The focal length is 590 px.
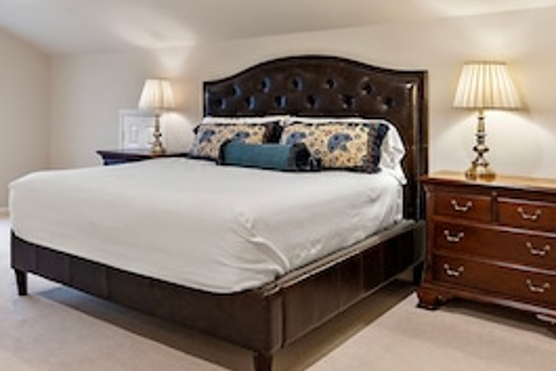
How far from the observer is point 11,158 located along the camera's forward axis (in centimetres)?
629

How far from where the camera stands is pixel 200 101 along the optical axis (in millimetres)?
5491

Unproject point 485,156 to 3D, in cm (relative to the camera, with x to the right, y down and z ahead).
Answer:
(128, -22, 415)

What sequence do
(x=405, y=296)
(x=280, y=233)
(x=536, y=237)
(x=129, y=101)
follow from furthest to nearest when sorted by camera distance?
(x=129, y=101) > (x=405, y=296) > (x=536, y=237) > (x=280, y=233)

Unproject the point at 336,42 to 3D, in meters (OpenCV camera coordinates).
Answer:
(0.42, -1.11, 4.64)

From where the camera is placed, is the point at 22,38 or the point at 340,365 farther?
the point at 22,38

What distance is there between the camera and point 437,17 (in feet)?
13.7

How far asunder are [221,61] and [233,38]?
10.1 inches

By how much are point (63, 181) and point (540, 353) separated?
103 inches

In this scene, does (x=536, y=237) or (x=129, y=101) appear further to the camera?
(x=129, y=101)

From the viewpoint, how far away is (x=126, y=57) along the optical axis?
5.93 meters

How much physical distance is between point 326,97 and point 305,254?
78.1 inches

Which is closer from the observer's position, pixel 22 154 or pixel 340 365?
pixel 340 365

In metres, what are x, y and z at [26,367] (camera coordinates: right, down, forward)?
(-1.19, 0.85, 2.72)

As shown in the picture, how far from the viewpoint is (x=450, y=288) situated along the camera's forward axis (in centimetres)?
380

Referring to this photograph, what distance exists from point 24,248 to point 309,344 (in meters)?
1.80

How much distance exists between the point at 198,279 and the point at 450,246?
1711 mm

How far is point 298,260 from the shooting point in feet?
9.64

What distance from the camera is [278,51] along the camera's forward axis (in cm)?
494

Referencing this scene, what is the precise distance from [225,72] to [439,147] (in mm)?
1962

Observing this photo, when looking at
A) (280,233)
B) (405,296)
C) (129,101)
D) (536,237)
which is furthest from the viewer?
(129,101)

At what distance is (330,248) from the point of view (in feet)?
10.6

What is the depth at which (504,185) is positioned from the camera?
11.7ft
